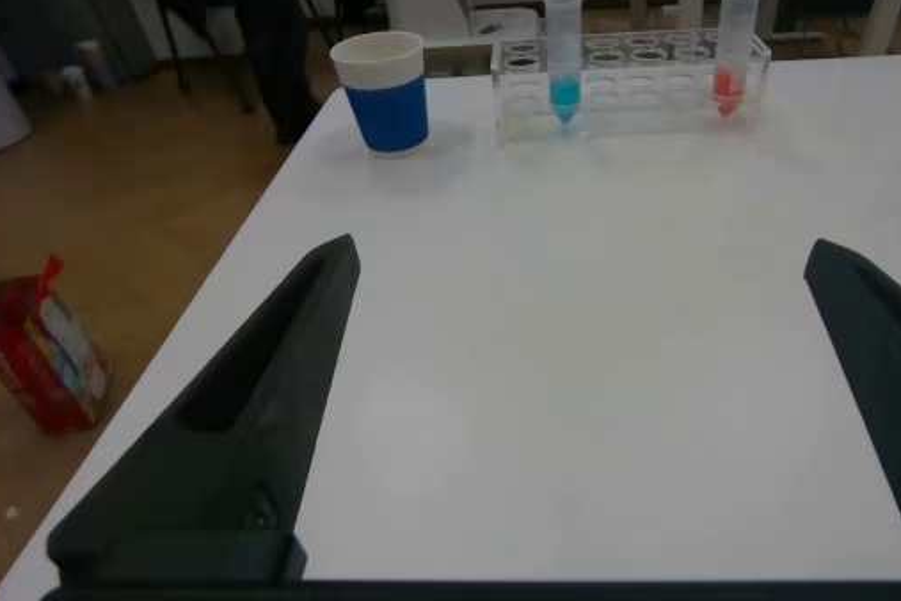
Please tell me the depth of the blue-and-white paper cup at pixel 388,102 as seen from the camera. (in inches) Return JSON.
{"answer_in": 18.8}
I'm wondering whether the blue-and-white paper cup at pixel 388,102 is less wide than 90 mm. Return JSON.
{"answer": true}
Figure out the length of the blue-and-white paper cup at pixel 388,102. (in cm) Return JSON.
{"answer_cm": 10.5}
